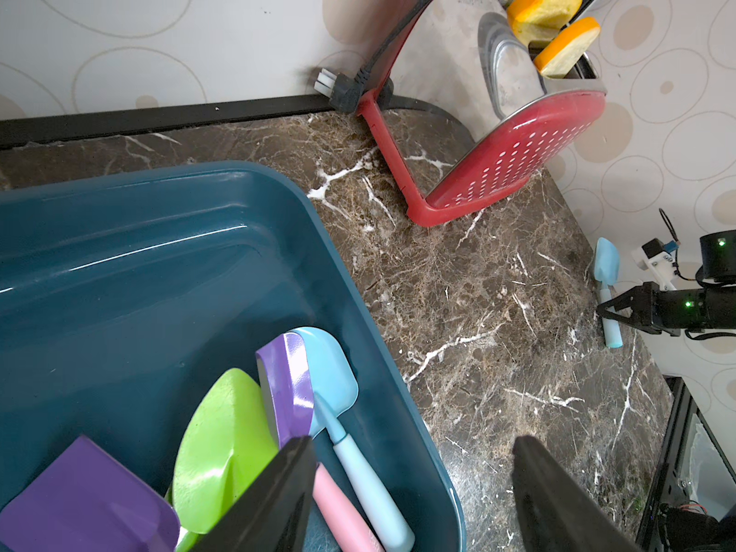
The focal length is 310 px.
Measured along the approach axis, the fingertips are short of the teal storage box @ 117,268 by 15.1 cm.
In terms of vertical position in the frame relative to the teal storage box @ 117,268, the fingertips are further down.
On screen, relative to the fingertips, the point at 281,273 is higher.
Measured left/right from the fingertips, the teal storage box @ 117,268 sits 22.5 cm left.
